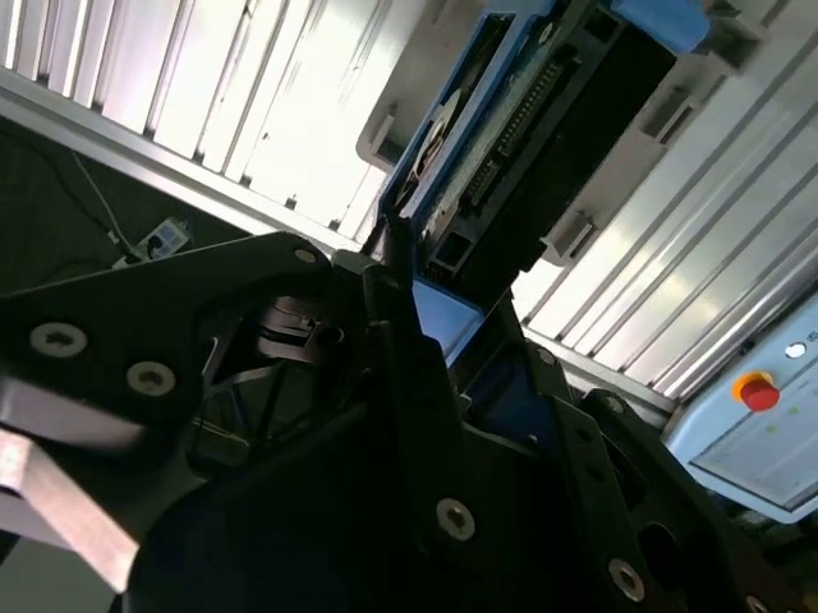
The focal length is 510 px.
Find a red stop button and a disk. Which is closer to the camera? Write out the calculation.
Red stop button: pixel (756, 388), depth ≈ 46.0 cm
Disk: pixel (525, 127), depth ≈ 10.6 cm
Compare the depths: 10.6 < 46.0
Closer to the camera: disk
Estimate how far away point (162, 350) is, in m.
0.07
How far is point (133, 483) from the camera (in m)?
0.06
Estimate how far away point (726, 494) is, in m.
0.55
